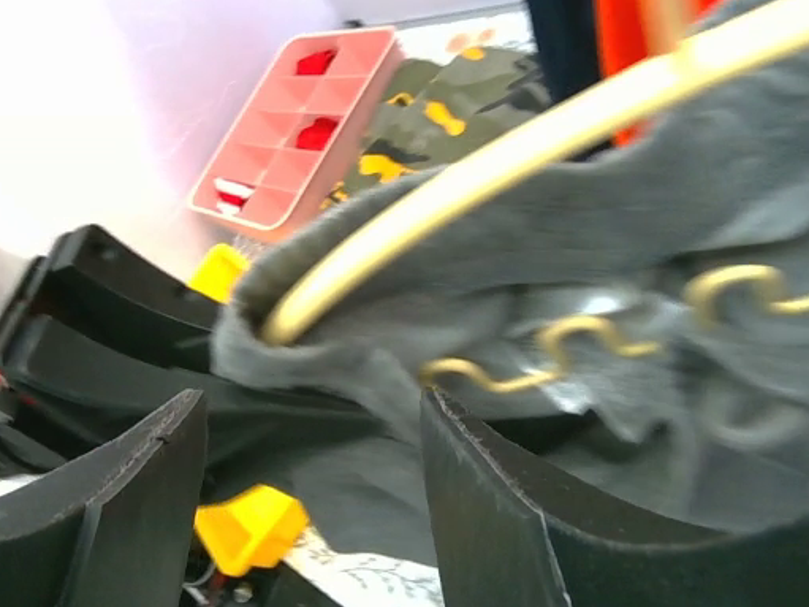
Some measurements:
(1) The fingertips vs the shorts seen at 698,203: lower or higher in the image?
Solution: Lower.
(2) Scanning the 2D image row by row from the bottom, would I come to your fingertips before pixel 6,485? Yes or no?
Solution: No.
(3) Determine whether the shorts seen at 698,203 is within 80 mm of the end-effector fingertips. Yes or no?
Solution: No.
